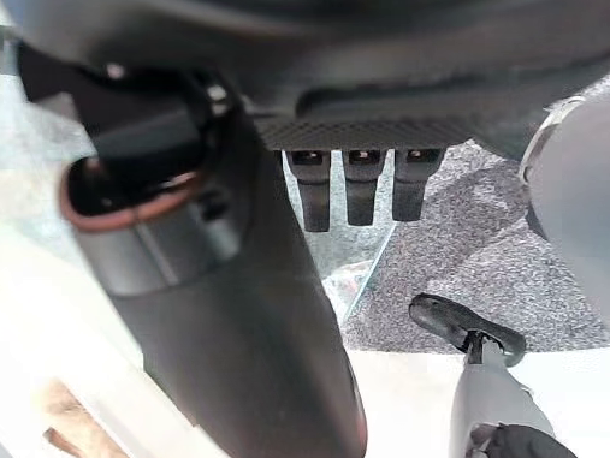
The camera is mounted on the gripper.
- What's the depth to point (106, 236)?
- approx. 67 millimeters
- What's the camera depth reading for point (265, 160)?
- approx. 75 millimeters
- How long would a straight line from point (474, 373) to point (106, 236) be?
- approx. 563 millimeters
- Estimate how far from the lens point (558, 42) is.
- approx. 51 millimeters
